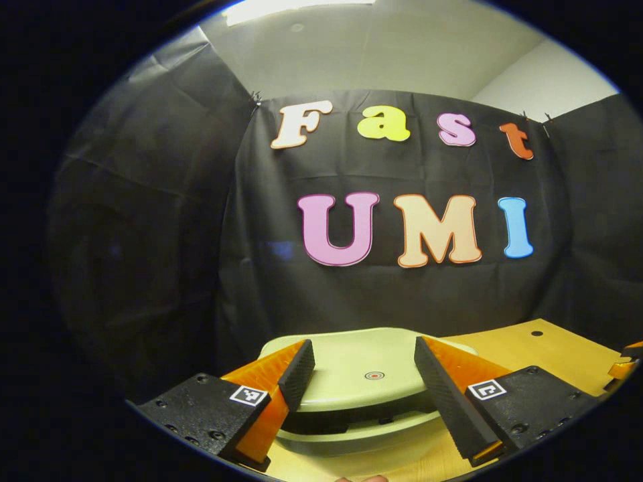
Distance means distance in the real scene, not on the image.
| the spot at pixel x=493, y=197 to the spot at pixel x=252, y=322 dist | 43.3 inches |
| depth of the spot at pixel x=351, y=187 | 28.0 inches |
| the spot at pixel x=493, y=197 depth (from camera) | 24.1 inches |
| straight-line distance the spot at pixel x=335, y=186 to the spot at pixel x=526, y=260 | 32.8 inches |
| the spot at pixel x=426, y=209 z distance from camera | 26.0 inches |
| viewer distance to the spot at pixel x=526, y=260 | 21.1 inches |
| the spot at pixel x=201, y=261 depth from viewpoint | 25.9 inches |
